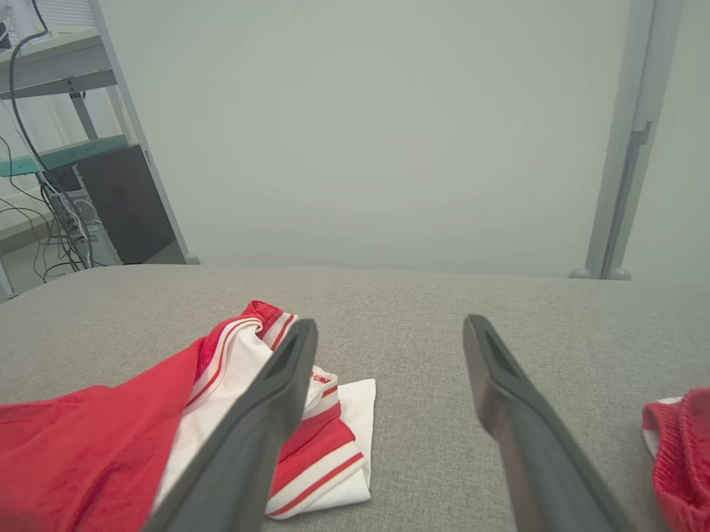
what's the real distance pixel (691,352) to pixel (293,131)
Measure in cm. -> 72.6 cm
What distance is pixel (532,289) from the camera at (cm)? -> 40.2 cm
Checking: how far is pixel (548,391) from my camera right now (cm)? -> 25.4 cm
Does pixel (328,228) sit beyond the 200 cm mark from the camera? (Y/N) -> N
